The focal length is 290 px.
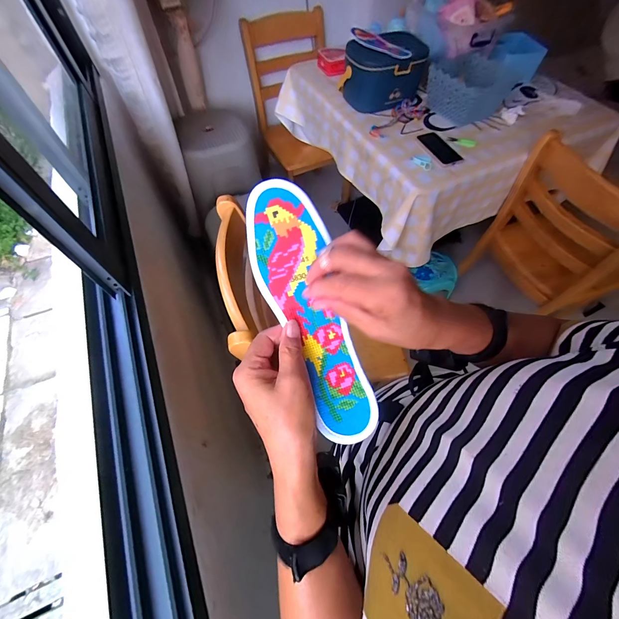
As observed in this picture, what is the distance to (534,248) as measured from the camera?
48.97 inches

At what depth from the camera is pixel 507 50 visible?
1.151 m

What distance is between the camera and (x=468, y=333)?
274 millimetres

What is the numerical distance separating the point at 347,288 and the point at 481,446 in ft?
0.506

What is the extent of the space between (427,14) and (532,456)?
166.1 centimetres

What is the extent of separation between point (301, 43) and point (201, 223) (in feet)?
3.668

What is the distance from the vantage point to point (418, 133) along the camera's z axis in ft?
3.381

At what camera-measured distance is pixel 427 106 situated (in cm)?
110.1

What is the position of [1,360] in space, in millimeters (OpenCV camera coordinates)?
(-1883, 312, 1751)

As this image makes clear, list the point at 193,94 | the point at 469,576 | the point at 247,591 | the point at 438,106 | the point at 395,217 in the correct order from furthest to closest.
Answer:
the point at 193,94
the point at 438,106
the point at 395,217
the point at 247,591
the point at 469,576

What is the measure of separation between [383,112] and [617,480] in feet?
4.185

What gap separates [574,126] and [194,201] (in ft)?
4.909

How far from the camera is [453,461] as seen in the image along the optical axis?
217 mm

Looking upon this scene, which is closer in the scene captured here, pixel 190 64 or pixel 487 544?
pixel 487 544

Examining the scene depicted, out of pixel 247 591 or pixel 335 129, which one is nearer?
pixel 247 591

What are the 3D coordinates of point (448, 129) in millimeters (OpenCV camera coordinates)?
(514, -667, 1061)

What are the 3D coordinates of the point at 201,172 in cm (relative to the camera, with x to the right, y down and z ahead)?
(-42.5, -53.7, 112.5)

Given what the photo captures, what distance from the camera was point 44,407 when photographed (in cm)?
159.4

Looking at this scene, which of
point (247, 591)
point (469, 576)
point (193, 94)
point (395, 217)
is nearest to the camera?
point (469, 576)

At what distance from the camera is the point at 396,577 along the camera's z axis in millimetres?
185

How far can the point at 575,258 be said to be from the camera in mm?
1019

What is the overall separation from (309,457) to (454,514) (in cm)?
10.5

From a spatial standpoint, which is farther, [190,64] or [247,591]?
[190,64]
